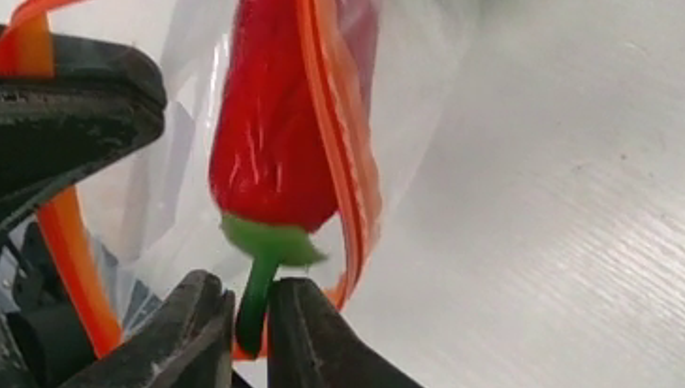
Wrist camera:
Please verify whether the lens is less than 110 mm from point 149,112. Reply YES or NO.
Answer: NO
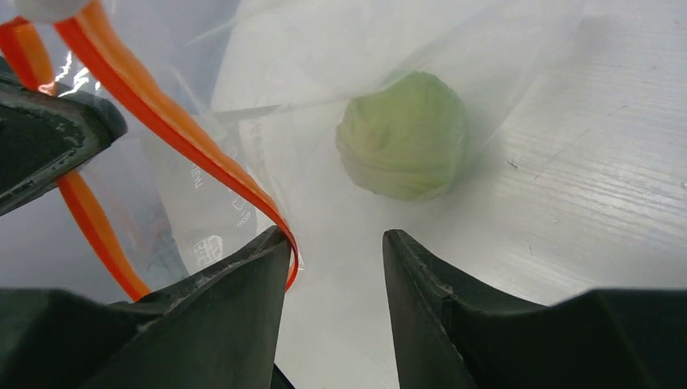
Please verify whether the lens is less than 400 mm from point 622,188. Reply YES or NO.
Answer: YES
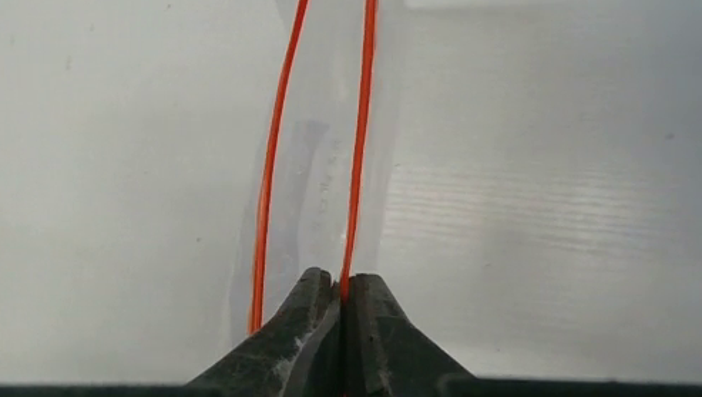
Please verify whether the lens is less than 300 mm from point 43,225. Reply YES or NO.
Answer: NO
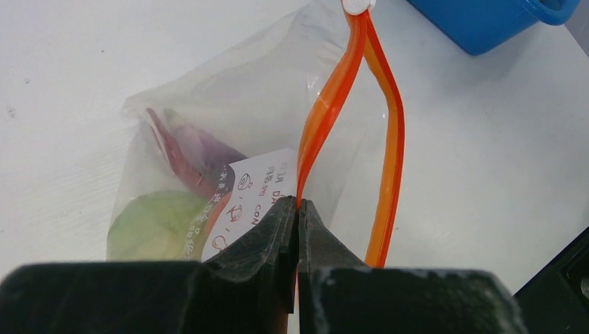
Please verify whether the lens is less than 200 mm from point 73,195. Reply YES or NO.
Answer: NO
